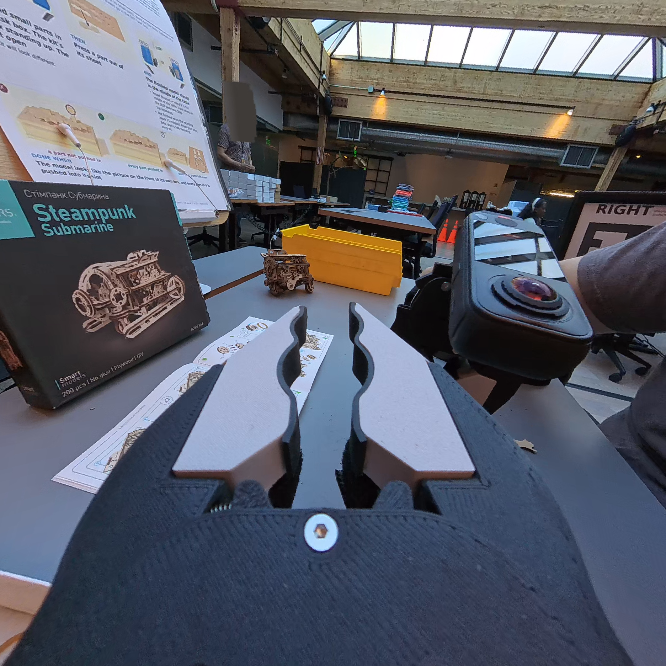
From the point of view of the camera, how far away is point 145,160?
1.216ft

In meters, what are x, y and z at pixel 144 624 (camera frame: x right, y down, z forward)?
(-0.027, 0.041, 0.040)

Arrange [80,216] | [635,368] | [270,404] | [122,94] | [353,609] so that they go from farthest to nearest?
1. [635,368]
2. [122,94]
3. [80,216]
4. [270,404]
5. [353,609]

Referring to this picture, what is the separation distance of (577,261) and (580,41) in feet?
25.667

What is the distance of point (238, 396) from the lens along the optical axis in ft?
0.270

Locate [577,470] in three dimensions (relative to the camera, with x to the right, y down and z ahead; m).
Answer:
(0.231, 0.130, 0.275)

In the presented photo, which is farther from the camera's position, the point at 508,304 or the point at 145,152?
the point at 145,152

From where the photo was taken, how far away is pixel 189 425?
0.074 m

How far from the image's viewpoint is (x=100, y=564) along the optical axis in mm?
49

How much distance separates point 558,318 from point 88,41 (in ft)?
1.694

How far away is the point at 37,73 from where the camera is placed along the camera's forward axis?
26.9 cm

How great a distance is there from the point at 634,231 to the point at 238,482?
97.2 cm

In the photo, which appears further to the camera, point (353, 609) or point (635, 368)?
point (635, 368)

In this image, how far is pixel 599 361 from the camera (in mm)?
2324

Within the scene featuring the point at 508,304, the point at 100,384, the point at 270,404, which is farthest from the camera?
the point at 100,384

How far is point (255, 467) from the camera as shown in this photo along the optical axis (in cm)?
6.6

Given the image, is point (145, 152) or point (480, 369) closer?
point (480, 369)

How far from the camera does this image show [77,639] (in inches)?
1.54

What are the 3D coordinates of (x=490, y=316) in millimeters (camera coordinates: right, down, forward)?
(54, -6, 100)

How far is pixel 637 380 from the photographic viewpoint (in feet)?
6.873

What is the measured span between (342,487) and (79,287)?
0.278 metres

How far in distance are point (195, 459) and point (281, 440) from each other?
0.066ft

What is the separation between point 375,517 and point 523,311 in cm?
8.8
